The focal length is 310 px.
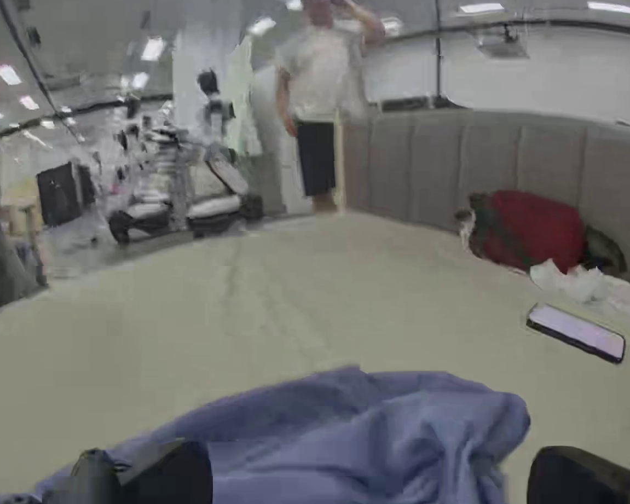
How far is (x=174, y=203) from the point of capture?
11.454ft

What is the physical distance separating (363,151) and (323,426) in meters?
0.95

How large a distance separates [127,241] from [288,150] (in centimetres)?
193.5

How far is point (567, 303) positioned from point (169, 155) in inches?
142.35

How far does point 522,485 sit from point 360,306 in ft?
1.11

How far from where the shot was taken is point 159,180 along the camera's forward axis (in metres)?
3.36

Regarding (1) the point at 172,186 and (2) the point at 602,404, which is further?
(1) the point at 172,186

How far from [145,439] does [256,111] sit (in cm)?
355.3

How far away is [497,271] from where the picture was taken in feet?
1.88

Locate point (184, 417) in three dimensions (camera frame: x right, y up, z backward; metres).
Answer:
(-0.130, -0.149, -0.252)

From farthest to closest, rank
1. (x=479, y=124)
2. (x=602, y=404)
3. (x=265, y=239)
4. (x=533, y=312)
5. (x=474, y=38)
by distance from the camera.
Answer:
(x=474, y=38) → (x=265, y=239) → (x=479, y=124) → (x=533, y=312) → (x=602, y=404)

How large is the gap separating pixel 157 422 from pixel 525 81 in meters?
6.53

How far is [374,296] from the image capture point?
502 mm

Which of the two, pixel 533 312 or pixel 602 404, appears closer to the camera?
pixel 602 404

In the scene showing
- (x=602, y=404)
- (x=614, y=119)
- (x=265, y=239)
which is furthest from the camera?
(x=614, y=119)

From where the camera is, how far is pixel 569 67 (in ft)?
11.66

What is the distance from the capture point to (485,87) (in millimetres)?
4991

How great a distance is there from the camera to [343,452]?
18.6 cm

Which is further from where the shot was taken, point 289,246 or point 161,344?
point 289,246

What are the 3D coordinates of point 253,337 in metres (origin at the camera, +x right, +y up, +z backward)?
(-0.086, -0.113, -0.407)

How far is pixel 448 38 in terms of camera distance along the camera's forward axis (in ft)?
17.68

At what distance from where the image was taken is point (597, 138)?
17.59 inches

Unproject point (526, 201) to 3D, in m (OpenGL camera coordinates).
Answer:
(0.446, 0.127, -0.565)
